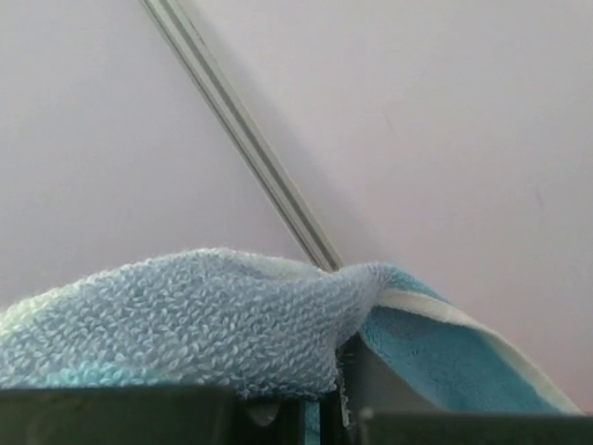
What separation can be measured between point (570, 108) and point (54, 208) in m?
0.551

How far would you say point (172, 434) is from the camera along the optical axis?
3.2 cm

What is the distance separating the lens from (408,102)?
465 millimetres

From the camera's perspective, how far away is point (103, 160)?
65.5 cm

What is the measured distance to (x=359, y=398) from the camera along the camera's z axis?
0.257ft

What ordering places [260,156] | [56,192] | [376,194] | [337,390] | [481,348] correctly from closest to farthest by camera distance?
[337,390], [481,348], [376,194], [56,192], [260,156]

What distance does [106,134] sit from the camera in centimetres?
65.6

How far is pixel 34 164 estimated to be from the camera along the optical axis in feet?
2.051

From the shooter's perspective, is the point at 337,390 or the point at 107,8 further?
the point at 107,8

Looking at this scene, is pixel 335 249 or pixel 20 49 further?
pixel 335 249

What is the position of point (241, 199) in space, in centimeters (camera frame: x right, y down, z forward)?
(-7.4, -3.0, 72.6)

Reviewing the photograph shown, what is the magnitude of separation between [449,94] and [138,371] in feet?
1.321

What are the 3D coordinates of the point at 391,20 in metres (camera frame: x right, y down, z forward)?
(0.076, -0.161, 0.428)

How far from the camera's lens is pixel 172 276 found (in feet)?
0.252

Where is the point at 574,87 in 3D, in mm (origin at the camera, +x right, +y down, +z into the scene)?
(180, -87, 335)

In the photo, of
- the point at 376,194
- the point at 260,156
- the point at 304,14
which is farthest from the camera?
the point at 260,156

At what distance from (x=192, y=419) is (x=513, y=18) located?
1.224 feet

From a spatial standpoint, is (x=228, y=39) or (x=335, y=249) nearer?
(x=228, y=39)

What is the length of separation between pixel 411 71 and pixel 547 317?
261mm

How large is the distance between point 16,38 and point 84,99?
0.093 m

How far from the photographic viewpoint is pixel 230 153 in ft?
2.355

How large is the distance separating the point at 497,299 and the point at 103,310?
0.515 meters

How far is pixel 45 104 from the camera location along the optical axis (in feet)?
2.067
